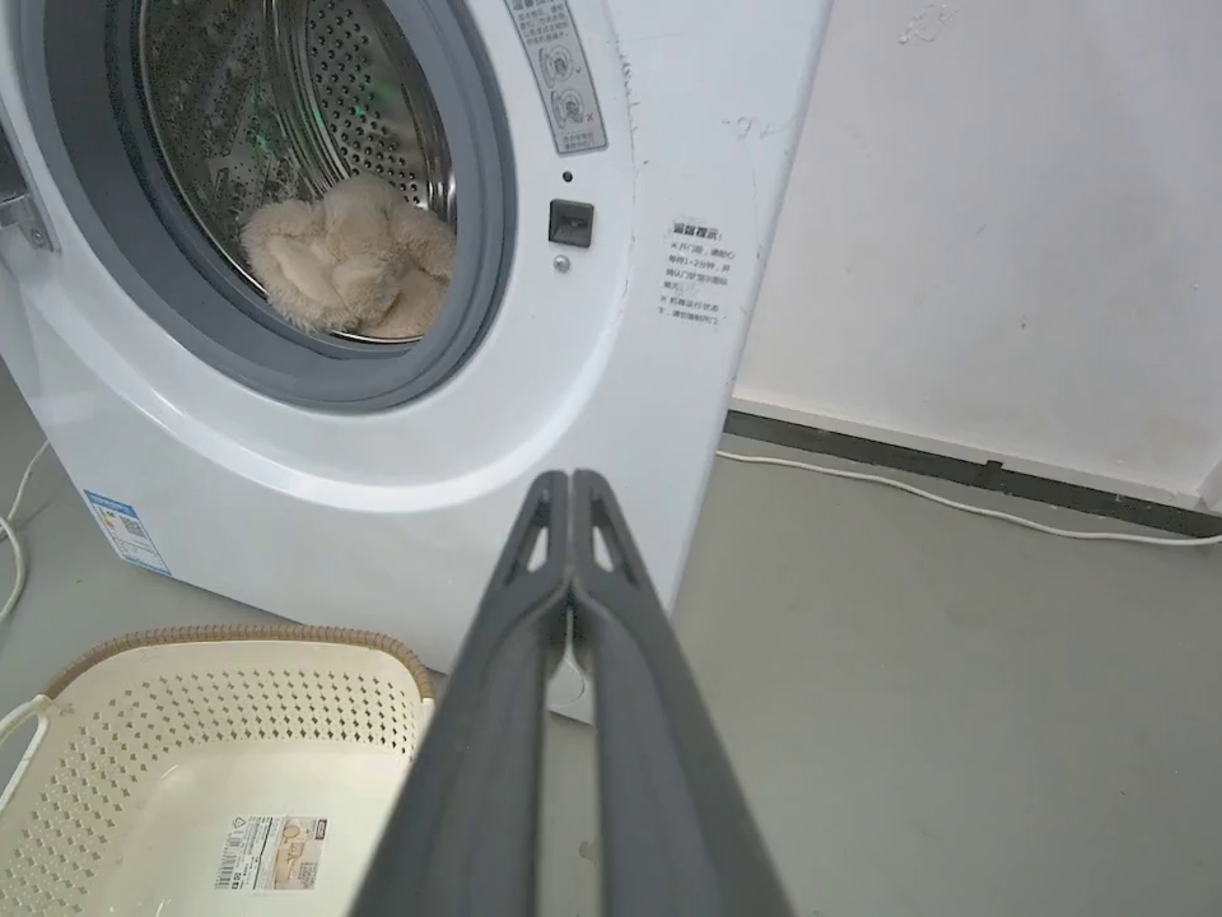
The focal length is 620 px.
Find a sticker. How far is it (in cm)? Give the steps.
Pixel: (271, 855)
Edges: (222, 853), (322, 853)
Size in the image = 322 − 222 = 100 px
Real size ≈ 8.4 cm
Distance = focal length × real size / size in the image = 620 × 8.4 / 100 = 52.1 cm
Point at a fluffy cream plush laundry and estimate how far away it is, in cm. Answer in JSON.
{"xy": [350, 252], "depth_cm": 52.7}
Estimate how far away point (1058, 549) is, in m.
0.805
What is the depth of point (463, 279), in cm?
35.7
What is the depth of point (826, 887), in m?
0.512
